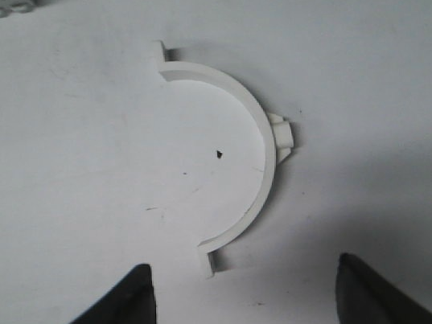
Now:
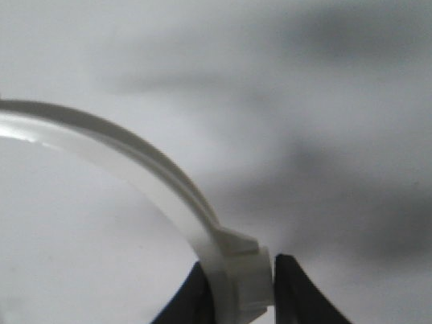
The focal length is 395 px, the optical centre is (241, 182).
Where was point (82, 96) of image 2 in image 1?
out of view
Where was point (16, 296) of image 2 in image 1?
out of view
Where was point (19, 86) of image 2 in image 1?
out of view
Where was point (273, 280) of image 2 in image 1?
on the gripper
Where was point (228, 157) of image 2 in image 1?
out of view
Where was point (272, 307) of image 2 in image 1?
on the gripper
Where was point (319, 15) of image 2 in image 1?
out of view
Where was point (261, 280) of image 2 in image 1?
on the gripper
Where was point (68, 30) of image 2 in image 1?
out of view
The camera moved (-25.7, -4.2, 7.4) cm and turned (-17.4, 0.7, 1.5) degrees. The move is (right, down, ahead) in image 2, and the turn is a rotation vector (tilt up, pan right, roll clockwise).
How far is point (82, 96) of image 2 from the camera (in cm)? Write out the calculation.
Same point in image 1: out of view, so can't triangulate
Depth by eye ≈ 18.8 cm
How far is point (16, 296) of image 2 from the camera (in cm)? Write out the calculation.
Same point in image 1: out of view, so can't triangulate
Depth by eye ≈ 21.7 cm
